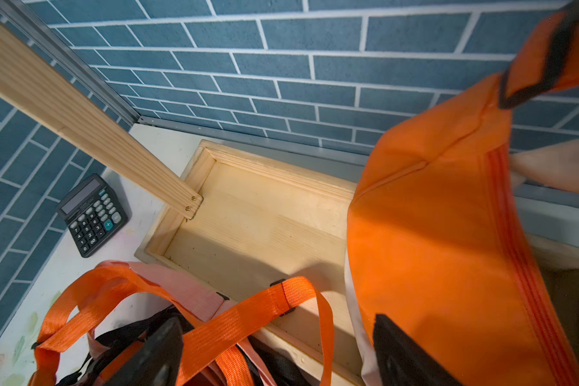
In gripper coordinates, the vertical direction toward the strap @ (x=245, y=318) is down.
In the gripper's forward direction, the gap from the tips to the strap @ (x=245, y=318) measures 0.119m.
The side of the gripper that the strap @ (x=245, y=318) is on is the left.
